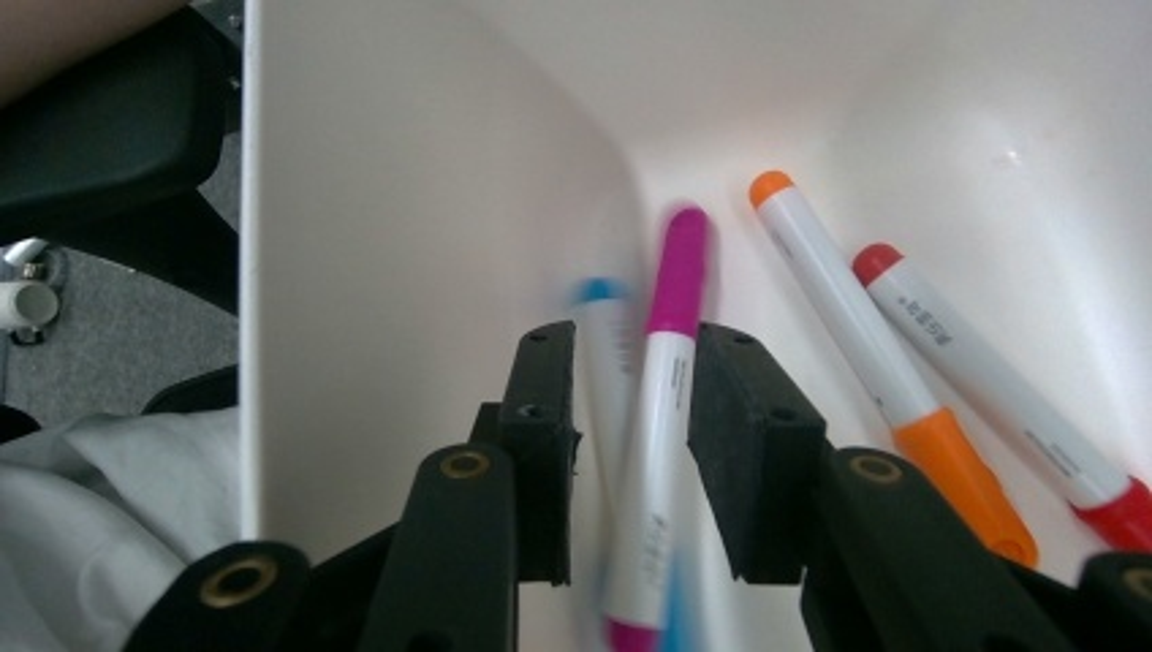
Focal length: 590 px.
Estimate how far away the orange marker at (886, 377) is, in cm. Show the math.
Real span ≈ 1.4 cm
Edges: (867, 391), (909, 361)
Span in pixels = √((909 - 867)² + (391 - 361)²) = 52 px
Depth = focal length · real span / span in pixels = 590 · 1.4 / 52 = 15.9 cm
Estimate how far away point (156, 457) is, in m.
0.326
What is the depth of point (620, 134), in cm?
19.5
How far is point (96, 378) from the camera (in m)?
1.067
